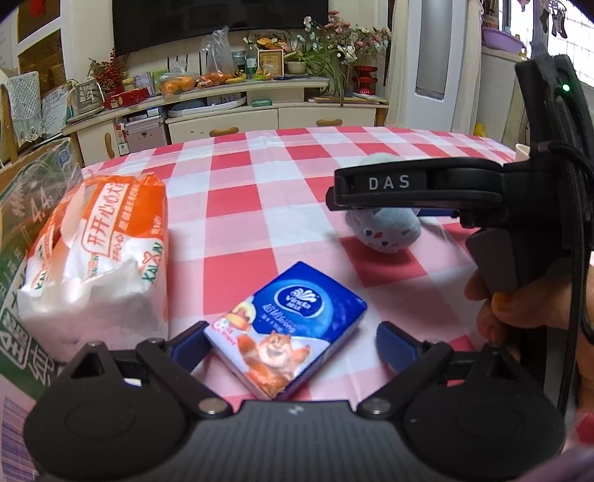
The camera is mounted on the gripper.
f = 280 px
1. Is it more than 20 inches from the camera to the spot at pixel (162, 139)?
Yes
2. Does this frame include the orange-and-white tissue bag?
Yes
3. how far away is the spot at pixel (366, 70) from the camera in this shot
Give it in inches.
About 48.6 inches
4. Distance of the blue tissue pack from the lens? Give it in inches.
About 4.6 inches
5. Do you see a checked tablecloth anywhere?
Yes
